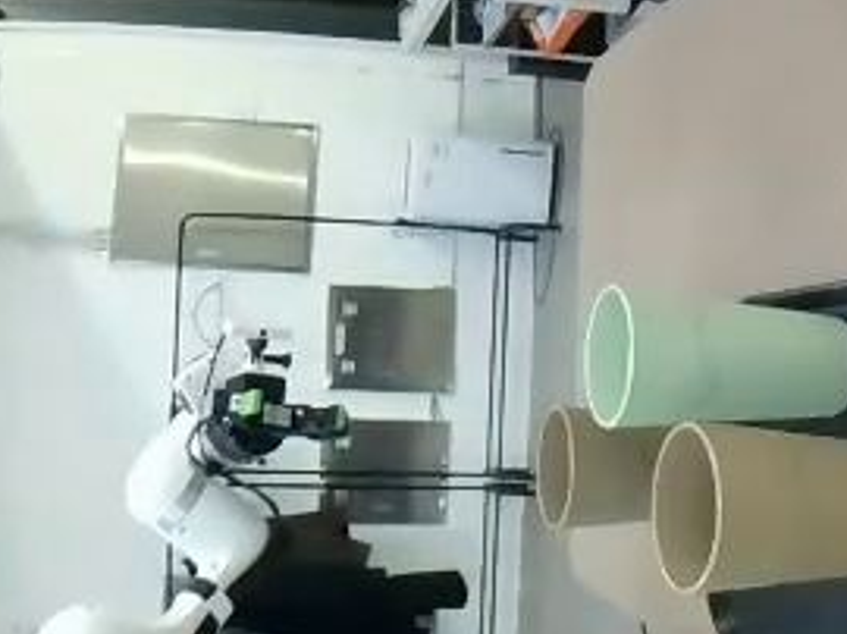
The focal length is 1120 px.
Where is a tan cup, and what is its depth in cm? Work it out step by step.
Pixel: (751, 506)
Endpoints: (812, 437), (812, 579)
Span in pixels = 579 − 437 = 142 px
Real span ≈ 7.1 cm
Distance = focal length × real span / span in pixels = 1120 × 7.1 / 142 = 56.0 cm
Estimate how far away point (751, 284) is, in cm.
84.7
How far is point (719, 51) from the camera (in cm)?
90.1
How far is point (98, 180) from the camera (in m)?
4.417
